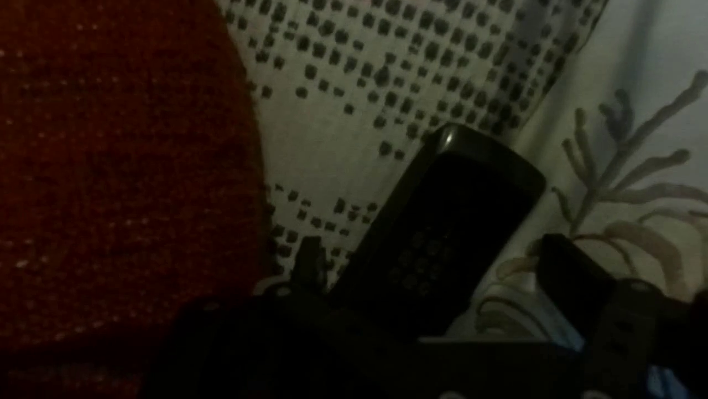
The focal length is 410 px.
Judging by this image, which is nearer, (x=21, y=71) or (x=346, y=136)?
(x=21, y=71)

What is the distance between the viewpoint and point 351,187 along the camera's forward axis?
0.573 feet

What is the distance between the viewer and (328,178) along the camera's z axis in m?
0.173

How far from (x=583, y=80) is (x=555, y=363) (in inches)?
4.83

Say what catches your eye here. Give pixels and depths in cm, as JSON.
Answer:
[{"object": "red blanket", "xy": [127, 166], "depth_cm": 11.8}, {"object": "dotted cushion", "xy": [338, 118], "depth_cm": 16.7}]

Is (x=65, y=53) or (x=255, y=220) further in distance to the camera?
(x=255, y=220)

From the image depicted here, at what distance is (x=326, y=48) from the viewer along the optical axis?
162 mm

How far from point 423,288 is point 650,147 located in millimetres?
98

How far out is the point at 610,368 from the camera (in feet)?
0.251

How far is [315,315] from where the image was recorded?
0.327 ft

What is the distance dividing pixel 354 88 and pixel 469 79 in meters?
0.047

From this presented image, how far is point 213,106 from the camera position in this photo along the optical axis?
0.137 m

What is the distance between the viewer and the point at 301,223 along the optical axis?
17.9 cm

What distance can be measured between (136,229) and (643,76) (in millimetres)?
180

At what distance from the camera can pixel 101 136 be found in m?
0.116

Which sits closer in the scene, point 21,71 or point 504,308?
point 21,71

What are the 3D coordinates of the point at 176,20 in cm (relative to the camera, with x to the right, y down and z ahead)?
(-5.7, -5.7, 12.8)

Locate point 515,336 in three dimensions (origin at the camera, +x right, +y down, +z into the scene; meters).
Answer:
(0.063, 0.053, 0.161)
